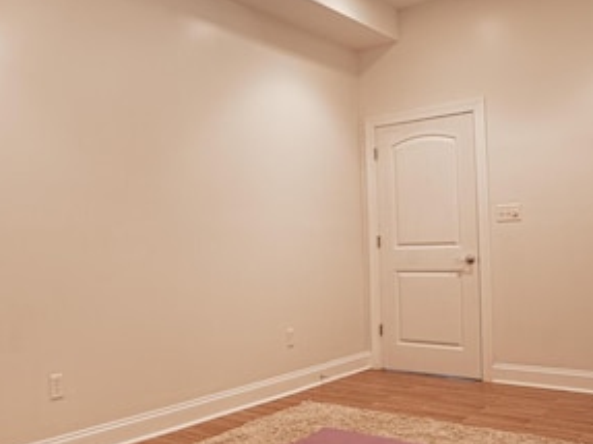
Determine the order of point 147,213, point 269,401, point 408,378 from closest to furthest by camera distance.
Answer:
point 147,213, point 269,401, point 408,378

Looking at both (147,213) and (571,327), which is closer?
(147,213)

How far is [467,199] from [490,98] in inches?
30.7

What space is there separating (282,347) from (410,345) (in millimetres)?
1316

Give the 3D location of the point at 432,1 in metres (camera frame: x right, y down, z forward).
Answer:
(1.05, -1.77, 5.45)

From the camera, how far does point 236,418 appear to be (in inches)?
155

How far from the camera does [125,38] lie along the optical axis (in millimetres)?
3531

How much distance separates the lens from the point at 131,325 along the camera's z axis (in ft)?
11.4

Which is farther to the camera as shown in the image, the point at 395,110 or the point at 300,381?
the point at 395,110

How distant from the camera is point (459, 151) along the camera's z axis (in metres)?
5.32

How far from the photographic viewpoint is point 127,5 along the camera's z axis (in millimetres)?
3553

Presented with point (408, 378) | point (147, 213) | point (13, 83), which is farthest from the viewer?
point (408, 378)

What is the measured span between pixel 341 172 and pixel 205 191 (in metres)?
1.75

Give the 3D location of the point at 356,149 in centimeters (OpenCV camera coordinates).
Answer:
(48, -63, 575)

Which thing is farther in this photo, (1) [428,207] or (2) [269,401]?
(1) [428,207]

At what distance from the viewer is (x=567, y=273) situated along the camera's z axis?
4.92 m

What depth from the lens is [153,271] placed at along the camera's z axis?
364cm

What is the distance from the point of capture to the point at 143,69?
12.0 ft

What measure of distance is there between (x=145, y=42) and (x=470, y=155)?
277 cm

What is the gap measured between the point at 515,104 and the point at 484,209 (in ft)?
2.64

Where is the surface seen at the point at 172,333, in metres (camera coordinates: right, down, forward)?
(-0.75, 0.67, 3.73)

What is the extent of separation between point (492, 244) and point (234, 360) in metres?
2.22

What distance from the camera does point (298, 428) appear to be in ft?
12.0
